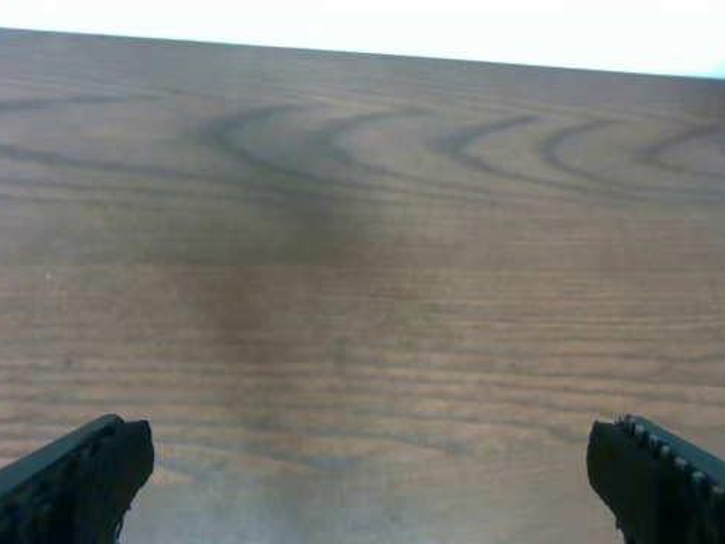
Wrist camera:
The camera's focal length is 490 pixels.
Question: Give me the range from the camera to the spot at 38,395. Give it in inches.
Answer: 11.9 inches

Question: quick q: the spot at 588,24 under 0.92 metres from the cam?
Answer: Yes

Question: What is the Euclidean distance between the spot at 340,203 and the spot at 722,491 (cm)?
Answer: 33.9 centimetres

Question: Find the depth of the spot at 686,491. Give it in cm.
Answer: 6.8 centimetres

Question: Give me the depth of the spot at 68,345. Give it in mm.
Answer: 316 millimetres

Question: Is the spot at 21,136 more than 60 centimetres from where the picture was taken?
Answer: No

